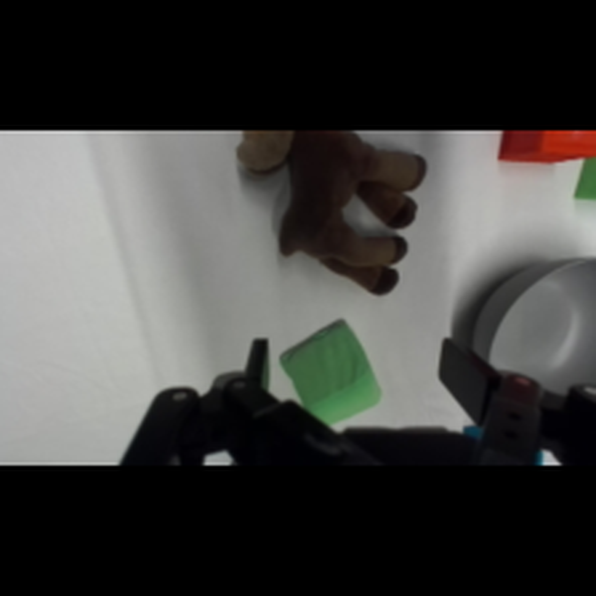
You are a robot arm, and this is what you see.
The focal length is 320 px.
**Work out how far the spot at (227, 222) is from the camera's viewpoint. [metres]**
0.305 metres

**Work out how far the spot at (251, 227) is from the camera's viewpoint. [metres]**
0.308 metres

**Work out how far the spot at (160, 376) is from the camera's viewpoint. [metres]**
0.343 metres

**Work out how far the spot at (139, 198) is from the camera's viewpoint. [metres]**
0.295 metres

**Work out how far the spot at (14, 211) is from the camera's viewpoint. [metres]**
0.292 metres

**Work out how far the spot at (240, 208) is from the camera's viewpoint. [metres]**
0.303 metres

